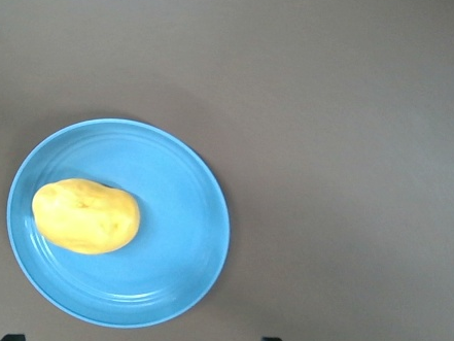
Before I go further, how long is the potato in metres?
Probably 0.091 meters.
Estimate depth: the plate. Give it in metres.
The depth is 0.365 meters.
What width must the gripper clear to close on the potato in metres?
Just about 0.061 meters.
